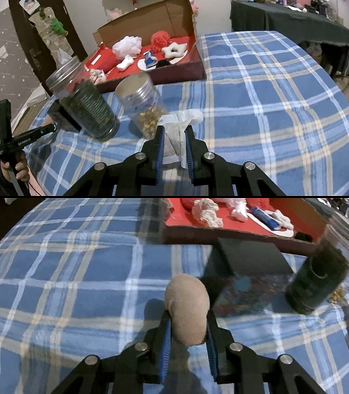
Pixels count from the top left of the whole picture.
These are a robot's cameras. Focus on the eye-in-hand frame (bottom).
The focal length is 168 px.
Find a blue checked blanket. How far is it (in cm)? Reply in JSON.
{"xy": [64, 261], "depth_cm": 17.1}
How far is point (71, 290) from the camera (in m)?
0.146
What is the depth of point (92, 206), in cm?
27.5
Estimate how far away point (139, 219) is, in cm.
25.6
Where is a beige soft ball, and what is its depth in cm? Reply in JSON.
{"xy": [187, 310], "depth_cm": 10.5}
